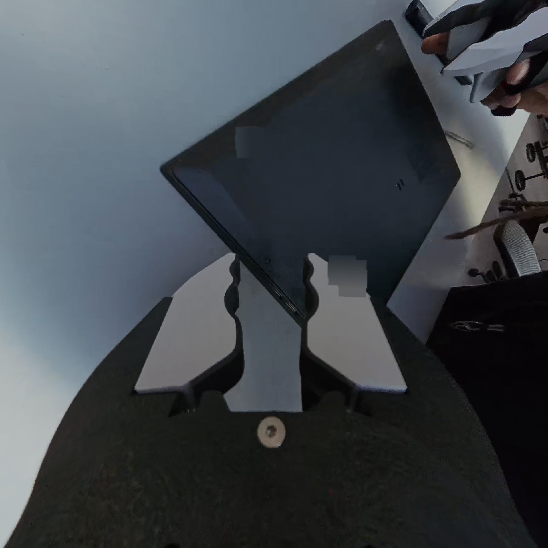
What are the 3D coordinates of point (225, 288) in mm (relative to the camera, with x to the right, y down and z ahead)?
(-20, 6, 96)

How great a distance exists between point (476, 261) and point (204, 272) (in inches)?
108.52

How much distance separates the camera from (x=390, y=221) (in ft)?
0.782

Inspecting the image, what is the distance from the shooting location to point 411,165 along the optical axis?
0.260m

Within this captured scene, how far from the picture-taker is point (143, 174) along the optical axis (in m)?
0.144

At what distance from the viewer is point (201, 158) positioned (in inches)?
5.99

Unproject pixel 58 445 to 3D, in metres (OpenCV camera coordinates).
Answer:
(-0.047, 0.037, 0.050)

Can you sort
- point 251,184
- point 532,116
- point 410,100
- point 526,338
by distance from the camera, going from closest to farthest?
point 251,184, point 526,338, point 410,100, point 532,116

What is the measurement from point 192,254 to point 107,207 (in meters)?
0.054

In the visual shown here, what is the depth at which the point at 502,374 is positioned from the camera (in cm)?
22.7

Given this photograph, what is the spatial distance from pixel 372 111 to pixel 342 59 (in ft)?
0.176

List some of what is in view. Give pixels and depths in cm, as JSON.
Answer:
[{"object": "white table", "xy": [89, 148], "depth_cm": 13.1}, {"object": "black laptop", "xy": [341, 177], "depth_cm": 20.6}, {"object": "office chair", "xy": [519, 252], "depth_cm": 43.1}]

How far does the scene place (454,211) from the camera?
0.337m

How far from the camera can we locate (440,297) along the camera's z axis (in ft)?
1.015

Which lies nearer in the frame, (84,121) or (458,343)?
(84,121)

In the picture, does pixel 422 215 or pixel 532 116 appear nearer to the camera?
pixel 422 215

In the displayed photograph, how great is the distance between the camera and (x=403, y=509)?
3.9 centimetres

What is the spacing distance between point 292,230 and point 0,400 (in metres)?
0.187
